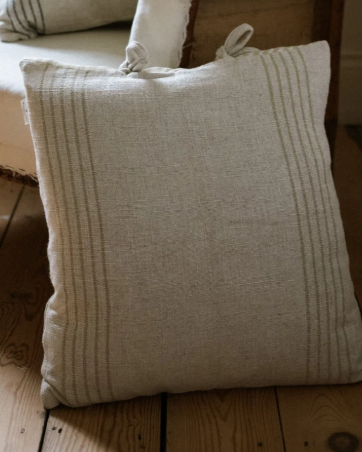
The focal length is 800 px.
<question>Length of the straight line joining the knotted fabric tie seen at [235, 42] and pixel [235, 263], in cm? Tell me briefly.</question>
<answer>I get 31.1 cm.</answer>
<question>How far away from the viewer does the knotted fabric tie seen at [235, 42] sit, in cm? Tell me briefly.</question>
<answer>Approximately 109.9 cm.</answer>
<question>Who is nearer to the camera, pixel [269, 3] or pixel [235, 263]? Tell me briefly.</question>
<answer>I'd say pixel [235, 263].</answer>
<question>Depth reading at pixel [12, 95], in cm? Tell me briefly.</question>
<answer>About 116.4 cm.</answer>
<question>Tell me the distance from the viewpoint to pixel [161, 164]. [cm] Tell me briefly.</question>
<answer>About 102.2 cm.</answer>
<question>Can you measure pixel [12, 95] to pixel [269, 3], in cm? Tell me briefly.</question>
<answer>46.1 cm</answer>
